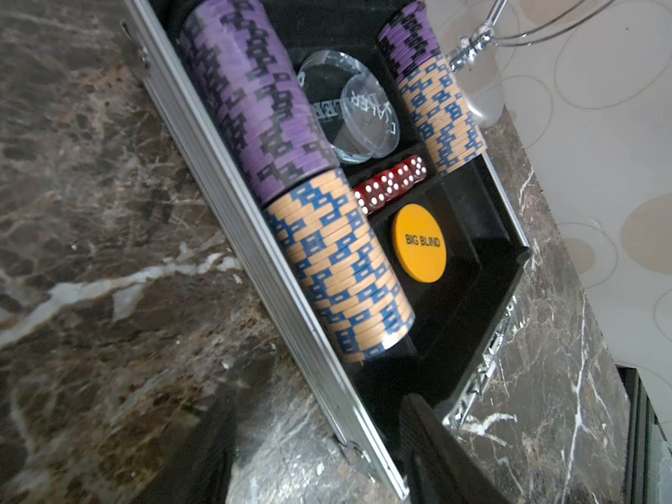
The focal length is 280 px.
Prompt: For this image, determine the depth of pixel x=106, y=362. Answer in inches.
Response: It's about 3.6 in away.

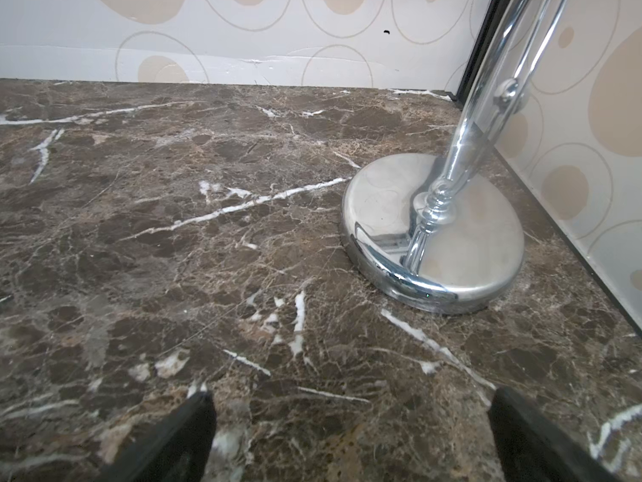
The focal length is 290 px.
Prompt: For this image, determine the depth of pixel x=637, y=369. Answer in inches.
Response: It's about 6.5 in away.

